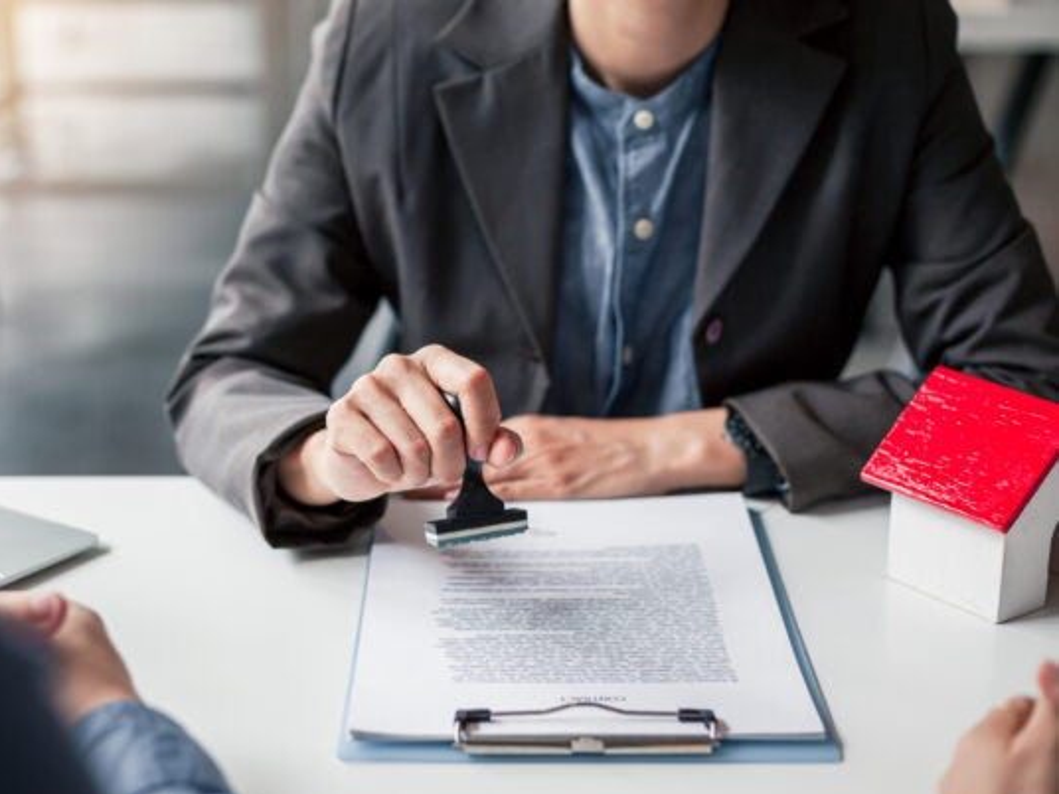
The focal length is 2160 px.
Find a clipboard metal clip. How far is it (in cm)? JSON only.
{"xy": [587, 739], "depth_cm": 97.3}
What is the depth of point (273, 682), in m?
1.04
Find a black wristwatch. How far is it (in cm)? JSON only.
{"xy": [753, 457], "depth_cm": 122.5}
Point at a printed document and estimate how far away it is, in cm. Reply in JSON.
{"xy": [577, 621], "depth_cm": 106.4}
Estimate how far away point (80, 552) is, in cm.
116.0
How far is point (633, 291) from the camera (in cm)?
136.3
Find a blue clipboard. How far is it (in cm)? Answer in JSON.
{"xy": [720, 755], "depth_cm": 97.4}
